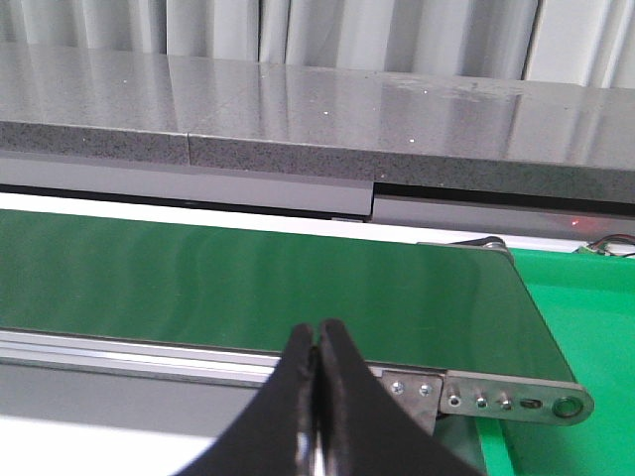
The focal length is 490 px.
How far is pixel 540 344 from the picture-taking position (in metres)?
0.299

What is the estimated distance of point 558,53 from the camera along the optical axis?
3.504ft

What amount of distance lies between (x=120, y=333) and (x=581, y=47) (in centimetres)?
112.3

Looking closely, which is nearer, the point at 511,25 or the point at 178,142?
the point at 178,142

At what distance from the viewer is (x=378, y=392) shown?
0.082 metres

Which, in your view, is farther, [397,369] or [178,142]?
[178,142]

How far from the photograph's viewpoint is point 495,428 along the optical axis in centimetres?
28.2

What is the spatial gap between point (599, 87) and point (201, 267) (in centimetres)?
105.2

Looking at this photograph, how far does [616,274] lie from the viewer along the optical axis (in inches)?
18.95

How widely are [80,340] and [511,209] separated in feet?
1.604

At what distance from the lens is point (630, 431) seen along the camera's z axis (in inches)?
13.06

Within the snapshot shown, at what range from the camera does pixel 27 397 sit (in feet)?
1.073

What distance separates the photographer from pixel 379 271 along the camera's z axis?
36.7cm

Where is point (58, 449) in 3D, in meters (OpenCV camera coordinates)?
(-0.156, 0.136, 0.300)

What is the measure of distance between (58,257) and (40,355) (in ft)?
0.301

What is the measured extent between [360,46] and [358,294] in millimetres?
897

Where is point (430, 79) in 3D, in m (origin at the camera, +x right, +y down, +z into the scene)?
(0.240, -0.305, 1.019)

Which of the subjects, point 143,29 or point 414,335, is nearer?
point 414,335

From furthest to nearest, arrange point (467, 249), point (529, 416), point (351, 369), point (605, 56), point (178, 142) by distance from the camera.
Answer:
point (605, 56) > point (178, 142) > point (467, 249) > point (529, 416) > point (351, 369)

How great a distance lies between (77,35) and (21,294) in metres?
1.037

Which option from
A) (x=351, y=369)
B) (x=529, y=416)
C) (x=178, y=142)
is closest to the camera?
(x=351, y=369)

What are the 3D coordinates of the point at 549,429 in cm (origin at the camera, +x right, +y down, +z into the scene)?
(15.7, 13.6, 32.9)

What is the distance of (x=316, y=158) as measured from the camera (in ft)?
1.871
